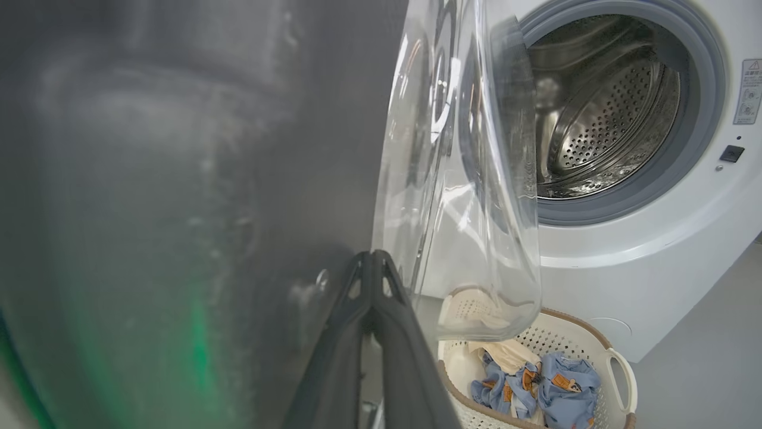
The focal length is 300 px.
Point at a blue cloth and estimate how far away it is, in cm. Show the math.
Position in the image: (567, 397)
Opposite edges: (539, 389), (596, 394)
Size in pixels = sqrt((596 - 539)^2 + (394 - 389)^2) = 57 px
Physical size: about 8.0 cm
Depth = focal length * physical size / size in pixels = 300 * 8.0 / 57 = 42.1 cm
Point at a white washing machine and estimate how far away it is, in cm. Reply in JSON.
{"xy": [646, 66], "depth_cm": 53.8}
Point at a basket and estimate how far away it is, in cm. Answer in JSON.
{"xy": [559, 332], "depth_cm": 50.2}
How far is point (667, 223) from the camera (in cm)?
40.9
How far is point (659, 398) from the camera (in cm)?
50.5
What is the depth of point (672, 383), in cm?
52.9
